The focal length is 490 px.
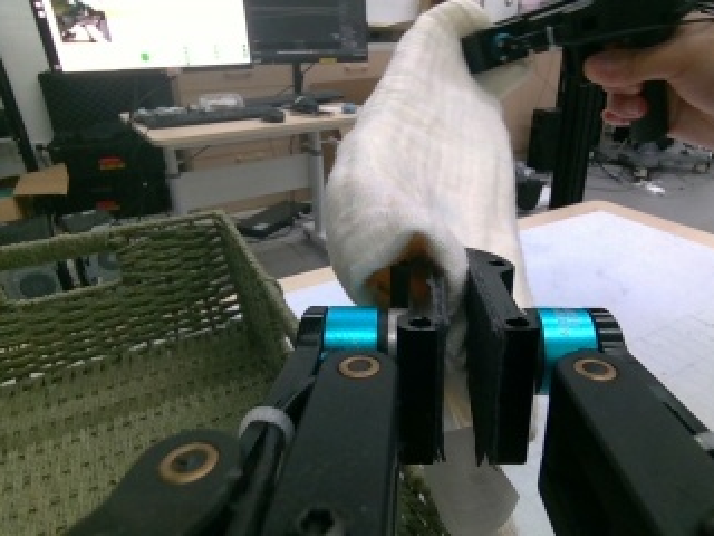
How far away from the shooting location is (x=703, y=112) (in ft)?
0.939

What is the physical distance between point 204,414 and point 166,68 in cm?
161.3

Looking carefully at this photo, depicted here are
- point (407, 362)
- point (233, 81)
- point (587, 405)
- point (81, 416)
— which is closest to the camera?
point (587, 405)

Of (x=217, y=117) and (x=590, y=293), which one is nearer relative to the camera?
(x=590, y=293)

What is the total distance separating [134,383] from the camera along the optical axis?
1.352 feet

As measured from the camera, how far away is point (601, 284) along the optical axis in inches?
20.84

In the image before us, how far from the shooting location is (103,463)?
0.339 metres

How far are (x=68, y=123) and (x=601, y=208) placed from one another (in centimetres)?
271.2

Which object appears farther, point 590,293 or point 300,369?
point 590,293

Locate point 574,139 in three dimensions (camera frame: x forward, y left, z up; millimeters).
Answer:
(1508, -704, 416)

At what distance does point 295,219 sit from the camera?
254.7cm

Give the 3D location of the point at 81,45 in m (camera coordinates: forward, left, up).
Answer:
(1.566, 0.845, 0.686)

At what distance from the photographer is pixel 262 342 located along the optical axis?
0.408 metres

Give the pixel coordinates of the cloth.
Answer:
(429, 168)

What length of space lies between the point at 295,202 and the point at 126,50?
1.167 meters

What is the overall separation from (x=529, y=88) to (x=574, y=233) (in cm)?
300.5

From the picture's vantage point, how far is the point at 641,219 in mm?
707

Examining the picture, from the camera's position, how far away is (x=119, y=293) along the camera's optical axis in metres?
0.425
